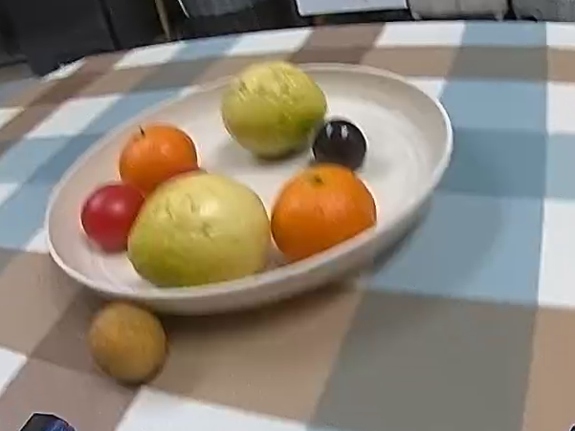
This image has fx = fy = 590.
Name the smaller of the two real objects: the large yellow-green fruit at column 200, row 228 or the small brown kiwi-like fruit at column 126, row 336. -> The small brown kiwi-like fruit
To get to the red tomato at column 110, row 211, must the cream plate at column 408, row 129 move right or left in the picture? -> Left
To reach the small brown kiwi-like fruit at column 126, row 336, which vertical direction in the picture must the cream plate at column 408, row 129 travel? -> Down
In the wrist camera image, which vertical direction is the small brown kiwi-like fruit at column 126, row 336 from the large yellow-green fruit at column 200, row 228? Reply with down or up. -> Down
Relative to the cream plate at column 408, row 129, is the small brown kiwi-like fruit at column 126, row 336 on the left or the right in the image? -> Left
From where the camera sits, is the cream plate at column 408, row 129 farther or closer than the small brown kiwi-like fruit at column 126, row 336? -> Farther
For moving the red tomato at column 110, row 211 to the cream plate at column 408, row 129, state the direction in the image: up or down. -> Up
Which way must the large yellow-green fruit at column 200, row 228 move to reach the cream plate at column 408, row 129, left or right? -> Right
